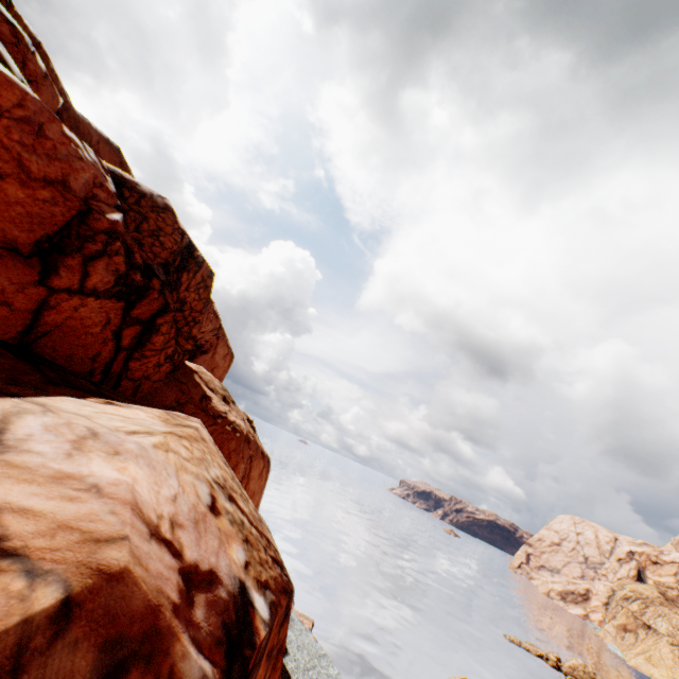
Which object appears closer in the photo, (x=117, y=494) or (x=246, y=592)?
(x=117, y=494)

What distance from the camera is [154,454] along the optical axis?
564cm

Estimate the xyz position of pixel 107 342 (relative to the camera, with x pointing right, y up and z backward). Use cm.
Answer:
(-808, -9, -1184)

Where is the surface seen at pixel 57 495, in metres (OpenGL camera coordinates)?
(-3.13, -1.74, -3.78)

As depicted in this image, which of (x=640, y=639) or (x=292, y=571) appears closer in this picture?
(x=292, y=571)

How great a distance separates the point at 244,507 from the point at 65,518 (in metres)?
4.13

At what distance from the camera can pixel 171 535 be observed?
459 centimetres

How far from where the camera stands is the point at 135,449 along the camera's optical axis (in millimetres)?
5273

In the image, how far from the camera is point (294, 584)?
40.8 meters

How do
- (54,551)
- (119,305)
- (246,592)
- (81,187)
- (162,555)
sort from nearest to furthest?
1. (54,551)
2. (162,555)
3. (246,592)
4. (81,187)
5. (119,305)

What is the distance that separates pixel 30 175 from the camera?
346 inches

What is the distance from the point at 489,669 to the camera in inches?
1601

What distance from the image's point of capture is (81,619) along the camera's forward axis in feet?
9.45

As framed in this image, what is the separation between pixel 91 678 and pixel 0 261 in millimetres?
9777

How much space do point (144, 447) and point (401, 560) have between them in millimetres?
82131

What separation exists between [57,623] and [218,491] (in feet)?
13.0

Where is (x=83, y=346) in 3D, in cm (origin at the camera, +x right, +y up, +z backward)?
(-827, -22, -1096)

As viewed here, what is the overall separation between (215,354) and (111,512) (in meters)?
34.1

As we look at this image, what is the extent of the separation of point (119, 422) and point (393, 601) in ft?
186

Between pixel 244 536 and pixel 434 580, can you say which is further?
pixel 434 580

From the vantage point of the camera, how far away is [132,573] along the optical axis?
3.35m

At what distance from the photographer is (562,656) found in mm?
56812

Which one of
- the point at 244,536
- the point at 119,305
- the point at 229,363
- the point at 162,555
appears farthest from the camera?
the point at 229,363
